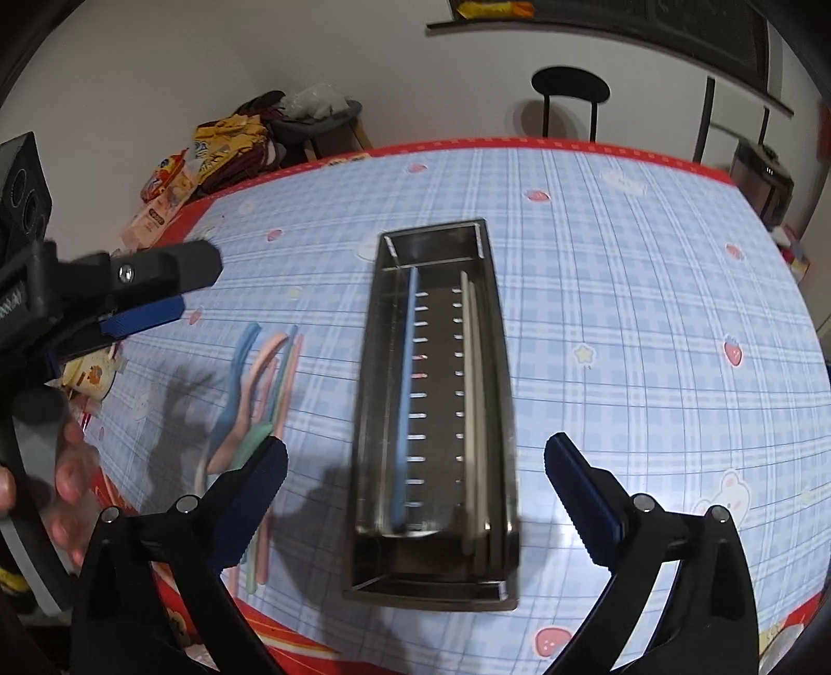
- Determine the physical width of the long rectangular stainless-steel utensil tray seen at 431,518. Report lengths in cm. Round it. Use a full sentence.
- From the image, the width of the long rectangular stainless-steel utensil tray seen at 431,518 is estimated at 10 cm.
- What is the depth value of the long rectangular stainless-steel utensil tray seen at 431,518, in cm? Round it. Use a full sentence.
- From the viewpoint of this photo, the long rectangular stainless-steel utensil tray seen at 431,518 is 19 cm away.
